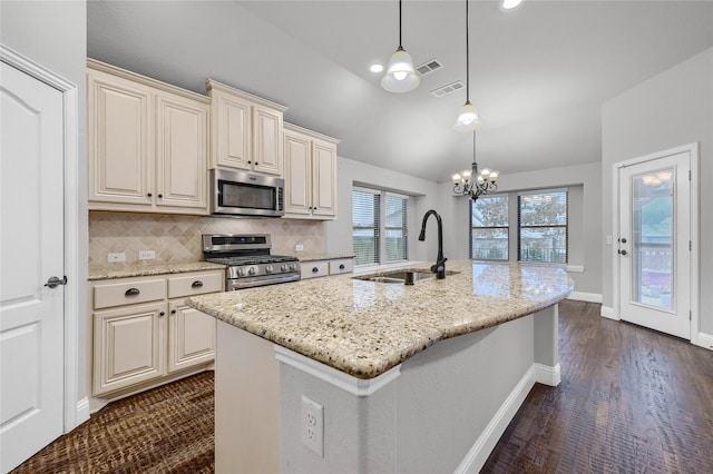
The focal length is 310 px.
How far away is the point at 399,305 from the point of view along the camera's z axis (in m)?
1.07

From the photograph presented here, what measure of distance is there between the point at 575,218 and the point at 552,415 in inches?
182

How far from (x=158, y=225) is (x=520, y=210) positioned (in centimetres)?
597

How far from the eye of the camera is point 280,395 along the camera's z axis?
2.94 ft

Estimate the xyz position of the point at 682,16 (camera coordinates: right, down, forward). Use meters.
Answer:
(2.84, -1.93, 2.67)

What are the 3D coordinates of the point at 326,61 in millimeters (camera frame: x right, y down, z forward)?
(-298, -1772, 3096)

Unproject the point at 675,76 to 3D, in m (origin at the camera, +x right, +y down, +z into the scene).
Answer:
(3.42, -1.72, 3.28)

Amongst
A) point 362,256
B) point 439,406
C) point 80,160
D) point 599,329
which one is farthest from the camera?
point 362,256

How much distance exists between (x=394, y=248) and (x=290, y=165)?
3090 mm

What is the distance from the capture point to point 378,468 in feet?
2.34

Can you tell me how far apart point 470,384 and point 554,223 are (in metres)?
5.39

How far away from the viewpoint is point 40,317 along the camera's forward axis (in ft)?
5.45

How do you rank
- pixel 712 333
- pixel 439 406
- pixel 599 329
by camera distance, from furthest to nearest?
pixel 599 329 → pixel 712 333 → pixel 439 406

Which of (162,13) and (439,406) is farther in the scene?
(162,13)

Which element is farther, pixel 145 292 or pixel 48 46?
pixel 145 292

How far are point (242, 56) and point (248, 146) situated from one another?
0.77 m

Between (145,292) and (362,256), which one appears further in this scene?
(362,256)

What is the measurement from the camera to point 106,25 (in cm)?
218

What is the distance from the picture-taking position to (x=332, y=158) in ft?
12.9

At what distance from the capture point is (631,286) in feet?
12.7

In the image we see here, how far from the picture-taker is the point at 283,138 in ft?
11.0

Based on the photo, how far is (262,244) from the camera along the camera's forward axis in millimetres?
3475

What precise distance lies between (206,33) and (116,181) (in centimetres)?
137
